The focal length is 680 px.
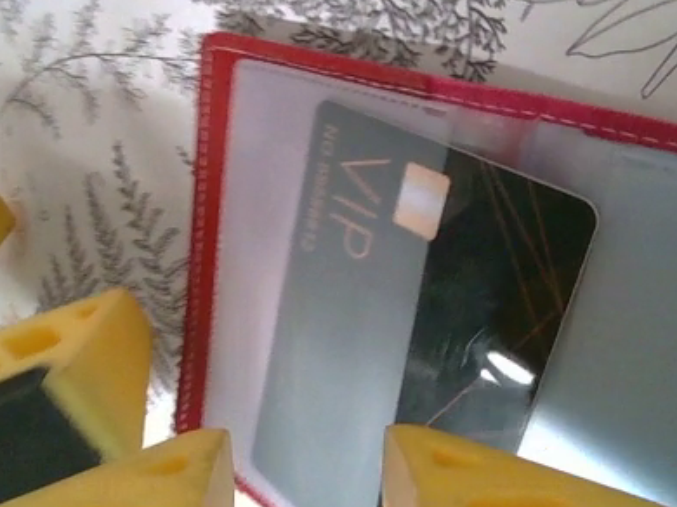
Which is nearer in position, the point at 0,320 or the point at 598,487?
the point at 598,487

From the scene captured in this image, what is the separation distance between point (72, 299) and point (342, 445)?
0.379ft

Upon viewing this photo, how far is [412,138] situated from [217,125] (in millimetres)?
53

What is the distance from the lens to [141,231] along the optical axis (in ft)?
0.60

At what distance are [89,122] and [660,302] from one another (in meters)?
0.16

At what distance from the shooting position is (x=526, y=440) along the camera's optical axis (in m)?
0.12

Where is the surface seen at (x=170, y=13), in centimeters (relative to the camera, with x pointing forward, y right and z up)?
(15.8, -4.1, 5.8)

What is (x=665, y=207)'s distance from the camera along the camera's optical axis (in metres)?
0.09

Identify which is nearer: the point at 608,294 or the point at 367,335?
the point at 608,294

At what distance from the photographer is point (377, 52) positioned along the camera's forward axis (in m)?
0.12

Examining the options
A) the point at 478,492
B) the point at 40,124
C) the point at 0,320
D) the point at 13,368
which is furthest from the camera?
the point at 0,320

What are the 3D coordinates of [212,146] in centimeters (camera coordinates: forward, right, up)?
(15.4, -2.9, 2.5)

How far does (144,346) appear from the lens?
0.518 feet

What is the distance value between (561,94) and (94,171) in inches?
5.46

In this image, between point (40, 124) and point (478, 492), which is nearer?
point (478, 492)

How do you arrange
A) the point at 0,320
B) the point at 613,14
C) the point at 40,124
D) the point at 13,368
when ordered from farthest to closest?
1. the point at 0,320
2. the point at 40,124
3. the point at 13,368
4. the point at 613,14

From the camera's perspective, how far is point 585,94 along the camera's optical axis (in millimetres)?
101

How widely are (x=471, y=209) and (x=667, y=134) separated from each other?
0.03 m

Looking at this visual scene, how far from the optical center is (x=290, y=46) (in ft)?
0.44

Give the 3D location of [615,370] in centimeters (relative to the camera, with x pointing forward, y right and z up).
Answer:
(10.3, 4.1, -1.7)

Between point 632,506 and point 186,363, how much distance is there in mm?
125

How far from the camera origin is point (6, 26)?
215mm

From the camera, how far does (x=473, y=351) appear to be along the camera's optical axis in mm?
118
